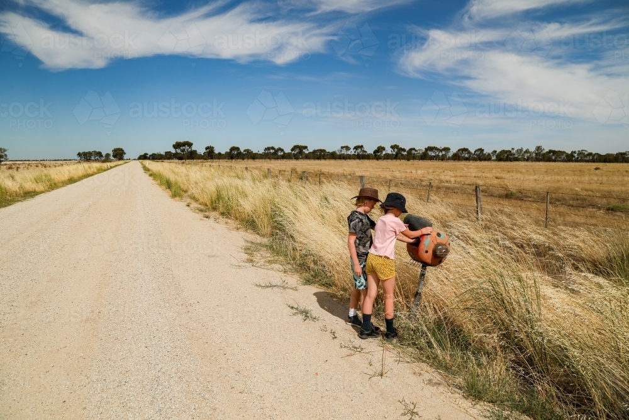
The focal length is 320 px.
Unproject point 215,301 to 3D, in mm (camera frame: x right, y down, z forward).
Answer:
(-1227, 1130, 3904)

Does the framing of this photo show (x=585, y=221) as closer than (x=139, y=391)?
No

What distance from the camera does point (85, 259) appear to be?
5340 millimetres

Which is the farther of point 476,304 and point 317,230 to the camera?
point 317,230

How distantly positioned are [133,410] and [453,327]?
295cm

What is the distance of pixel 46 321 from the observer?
3352 mm

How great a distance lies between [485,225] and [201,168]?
20.3 m

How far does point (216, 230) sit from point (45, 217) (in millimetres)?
5096

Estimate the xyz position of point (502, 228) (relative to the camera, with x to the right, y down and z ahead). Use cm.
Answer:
(419, 42, 703)

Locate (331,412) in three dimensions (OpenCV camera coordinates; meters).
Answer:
(0.12, 1.43, 2.23)

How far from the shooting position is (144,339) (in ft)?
9.96

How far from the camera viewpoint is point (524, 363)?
109 inches

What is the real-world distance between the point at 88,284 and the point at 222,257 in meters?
1.99

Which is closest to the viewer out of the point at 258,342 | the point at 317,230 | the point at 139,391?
the point at 139,391

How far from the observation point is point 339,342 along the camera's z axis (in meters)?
3.15

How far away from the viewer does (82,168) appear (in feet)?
107

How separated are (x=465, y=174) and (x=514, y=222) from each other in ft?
113

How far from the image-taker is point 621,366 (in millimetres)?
2252

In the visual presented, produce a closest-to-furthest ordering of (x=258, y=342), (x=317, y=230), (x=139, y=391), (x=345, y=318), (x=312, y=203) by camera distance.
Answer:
(x=139, y=391) → (x=258, y=342) → (x=345, y=318) → (x=317, y=230) → (x=312, y=203)

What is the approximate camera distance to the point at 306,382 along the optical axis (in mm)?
2523

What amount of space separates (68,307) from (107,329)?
33.9 inches

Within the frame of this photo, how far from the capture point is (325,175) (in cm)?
2273

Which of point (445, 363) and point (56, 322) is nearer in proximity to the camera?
point (445, 363)
